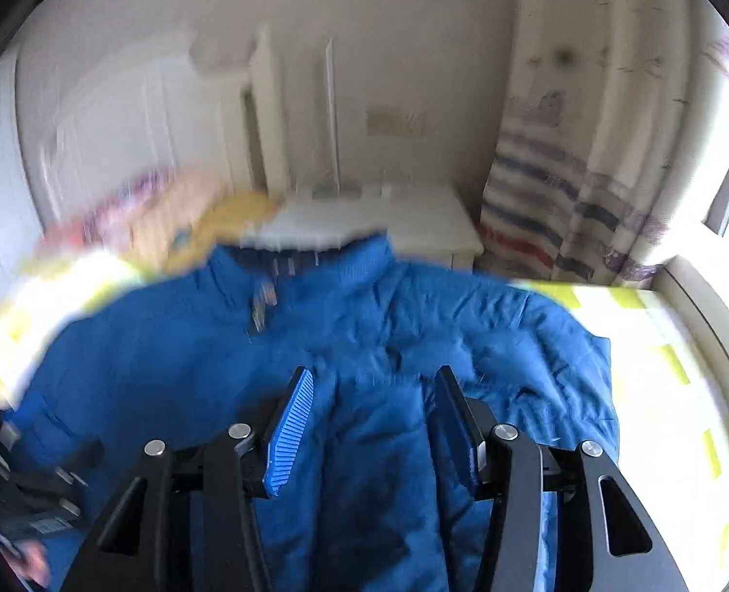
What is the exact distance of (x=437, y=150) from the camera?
0.825m

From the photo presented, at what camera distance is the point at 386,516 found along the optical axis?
0.099m

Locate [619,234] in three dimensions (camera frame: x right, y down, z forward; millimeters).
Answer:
(309, -77, 263)

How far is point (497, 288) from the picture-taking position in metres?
0.228

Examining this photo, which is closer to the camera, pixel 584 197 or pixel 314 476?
pixel 314 476

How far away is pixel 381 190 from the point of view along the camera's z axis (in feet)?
2.708

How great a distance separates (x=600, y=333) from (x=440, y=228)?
48.7 centimetres

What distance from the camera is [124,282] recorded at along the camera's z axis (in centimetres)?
31.8

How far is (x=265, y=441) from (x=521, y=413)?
12.6 cm

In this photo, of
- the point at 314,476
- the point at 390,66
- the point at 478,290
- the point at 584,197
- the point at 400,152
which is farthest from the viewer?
the point at 400,152

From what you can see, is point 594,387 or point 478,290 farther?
point 478,290

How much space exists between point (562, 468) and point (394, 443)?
0.257 feet

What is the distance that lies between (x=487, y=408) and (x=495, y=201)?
0.668 meters

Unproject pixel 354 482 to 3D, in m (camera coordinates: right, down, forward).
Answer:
(-0.005, 0.081, 0.113)

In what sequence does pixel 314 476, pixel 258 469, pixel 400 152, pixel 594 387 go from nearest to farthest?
pixel 258 469
pixel 314 476
pixel 594 387
pixel 400 152

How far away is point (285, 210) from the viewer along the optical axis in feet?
2.553

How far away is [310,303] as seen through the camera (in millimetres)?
228

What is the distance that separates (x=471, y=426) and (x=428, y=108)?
90.2cm

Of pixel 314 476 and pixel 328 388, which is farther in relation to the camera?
pixel 328 388

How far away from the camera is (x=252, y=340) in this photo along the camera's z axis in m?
0.191

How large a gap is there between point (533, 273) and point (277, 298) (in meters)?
0.579

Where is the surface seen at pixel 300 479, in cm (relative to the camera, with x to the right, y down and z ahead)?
(-2.9, 8.0, 11.3)

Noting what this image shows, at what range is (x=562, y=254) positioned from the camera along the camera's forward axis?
485 millimetres
